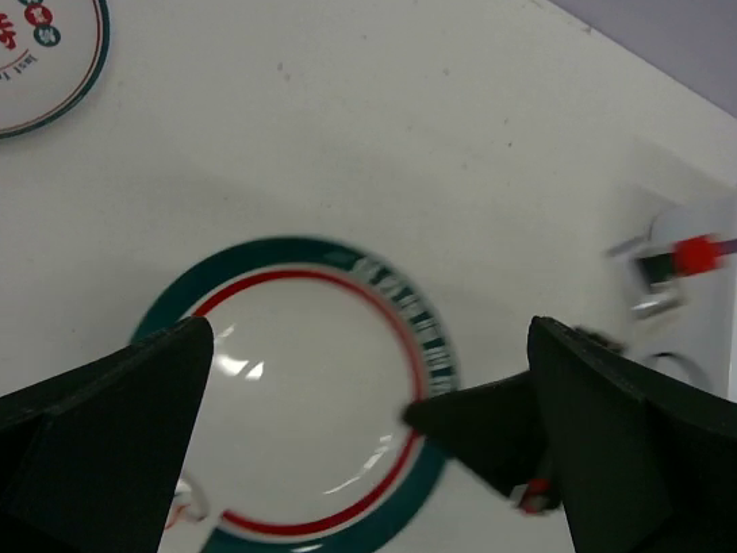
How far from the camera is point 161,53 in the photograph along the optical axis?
0.451 m

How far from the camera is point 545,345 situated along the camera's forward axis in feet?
0.441

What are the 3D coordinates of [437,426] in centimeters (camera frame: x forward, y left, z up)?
(29.8, -3.9, -8.5)

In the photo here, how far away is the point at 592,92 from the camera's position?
653 millimetres

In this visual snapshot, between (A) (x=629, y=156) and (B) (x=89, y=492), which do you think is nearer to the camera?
(B) (x=89, y=492)

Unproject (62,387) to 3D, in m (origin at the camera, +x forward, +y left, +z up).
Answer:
(0.095, 0.054, -0.020)

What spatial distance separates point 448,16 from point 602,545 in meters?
0.582

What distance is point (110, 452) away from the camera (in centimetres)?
9.8

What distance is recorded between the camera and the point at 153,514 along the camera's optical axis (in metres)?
0.116

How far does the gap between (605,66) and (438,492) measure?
1.839 feet

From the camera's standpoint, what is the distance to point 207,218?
17.90 inches

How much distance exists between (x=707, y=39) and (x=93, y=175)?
725 mm

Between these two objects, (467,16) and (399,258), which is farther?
(467,16)

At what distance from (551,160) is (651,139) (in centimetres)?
18.7

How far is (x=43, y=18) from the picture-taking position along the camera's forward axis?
0.413 metres

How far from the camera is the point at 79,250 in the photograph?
0.415 m
